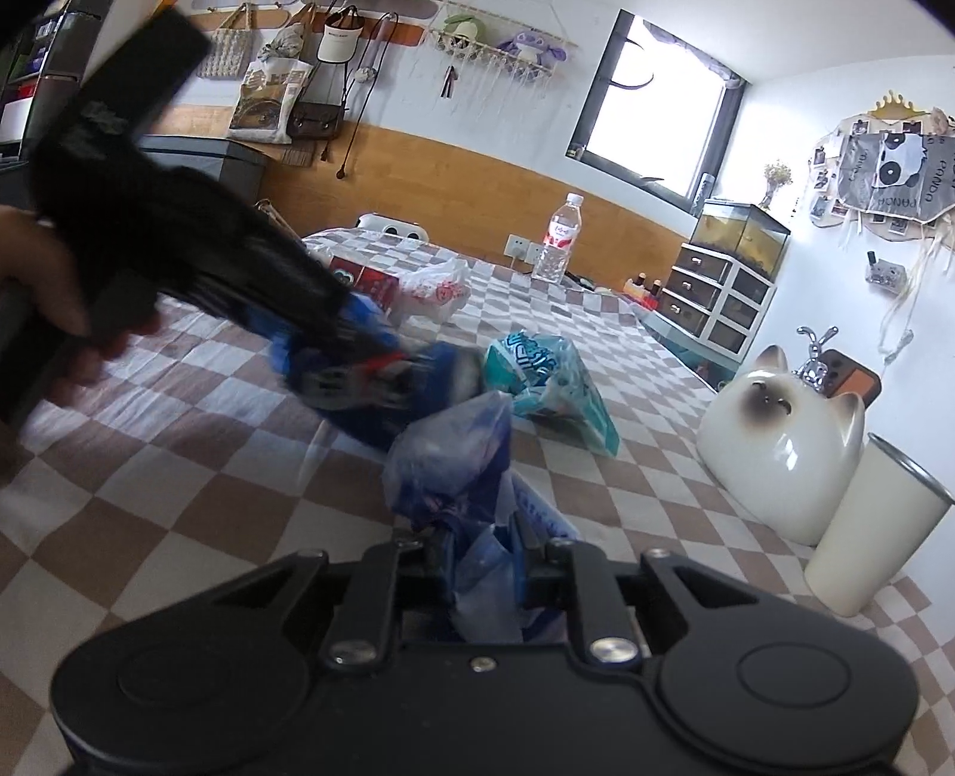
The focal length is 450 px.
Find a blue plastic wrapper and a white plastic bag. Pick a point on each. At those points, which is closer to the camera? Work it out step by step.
Blue plastic wrapper: pixel (542, 370), depth ≈ 28.9 cm
White plastic bag: pixel (436, 292), depth ≈ 33.9 cm
Depths: 28.9 < 33.9
Closer to the camera: blue plastic wrapper
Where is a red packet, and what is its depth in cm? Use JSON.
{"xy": [369, 281], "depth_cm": 33.5}
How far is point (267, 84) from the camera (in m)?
1.17
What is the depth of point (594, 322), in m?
0.77
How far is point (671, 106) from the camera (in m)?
1.46
